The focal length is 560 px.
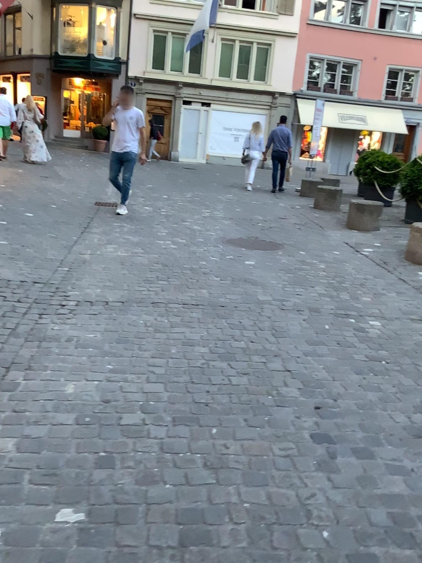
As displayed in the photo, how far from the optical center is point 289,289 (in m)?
4.63

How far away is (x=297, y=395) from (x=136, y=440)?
2.93ft

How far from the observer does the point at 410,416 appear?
266 centimetres

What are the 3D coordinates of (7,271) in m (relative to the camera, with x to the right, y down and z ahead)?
(-1.63, -0.08, 4.43)

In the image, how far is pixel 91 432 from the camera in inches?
89.1

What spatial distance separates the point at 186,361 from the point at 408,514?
1.44 m

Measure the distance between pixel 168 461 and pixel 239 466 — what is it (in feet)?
0.89

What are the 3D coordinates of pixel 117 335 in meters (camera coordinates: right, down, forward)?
(-0.56, 0.32, 3.37)

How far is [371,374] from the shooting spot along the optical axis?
3.10m

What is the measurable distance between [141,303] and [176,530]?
2.36 m

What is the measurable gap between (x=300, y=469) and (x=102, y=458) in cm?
75

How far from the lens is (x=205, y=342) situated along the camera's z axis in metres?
3.33

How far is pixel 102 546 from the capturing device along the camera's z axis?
1.66 metres

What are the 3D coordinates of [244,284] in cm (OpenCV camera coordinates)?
(28, 3, 465)

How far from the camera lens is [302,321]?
3.87 meters

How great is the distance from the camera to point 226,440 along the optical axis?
229 centimetres

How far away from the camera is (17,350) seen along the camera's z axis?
303 centimetres

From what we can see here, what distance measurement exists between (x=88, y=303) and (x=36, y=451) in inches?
73.6
